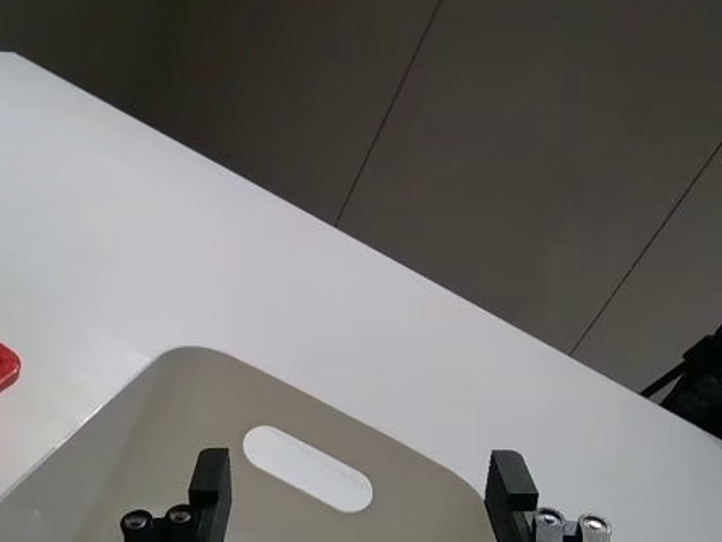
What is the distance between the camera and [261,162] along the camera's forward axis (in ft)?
13.089

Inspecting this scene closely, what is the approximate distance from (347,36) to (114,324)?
3.208 metres

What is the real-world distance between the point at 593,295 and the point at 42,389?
360.4 cm

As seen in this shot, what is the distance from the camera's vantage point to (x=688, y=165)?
3297 mm

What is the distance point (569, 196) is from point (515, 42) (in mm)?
857

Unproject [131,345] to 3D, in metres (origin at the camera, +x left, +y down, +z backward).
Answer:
(0.214, 0.070, -0.581)

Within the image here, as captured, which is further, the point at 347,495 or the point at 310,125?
the point at 310,125

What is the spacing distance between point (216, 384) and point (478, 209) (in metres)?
3.425

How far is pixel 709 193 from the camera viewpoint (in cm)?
331.1

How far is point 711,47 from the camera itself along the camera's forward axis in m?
3.060

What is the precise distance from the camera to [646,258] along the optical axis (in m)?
3.541

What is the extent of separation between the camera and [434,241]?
3876mm

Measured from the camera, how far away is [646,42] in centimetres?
312.1

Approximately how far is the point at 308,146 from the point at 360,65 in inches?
22.64

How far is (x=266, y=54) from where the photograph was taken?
366.8cm

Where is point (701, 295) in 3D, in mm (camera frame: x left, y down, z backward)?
(-1841, 135, -3533)

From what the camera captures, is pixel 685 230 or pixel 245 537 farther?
pixel 685 230

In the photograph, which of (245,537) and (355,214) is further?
(355,214)

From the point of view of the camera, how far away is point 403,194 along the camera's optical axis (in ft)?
12.475

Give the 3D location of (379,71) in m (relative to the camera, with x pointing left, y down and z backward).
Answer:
(-0.097, -1.087, -3.540)

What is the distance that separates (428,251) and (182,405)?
11.665 feet
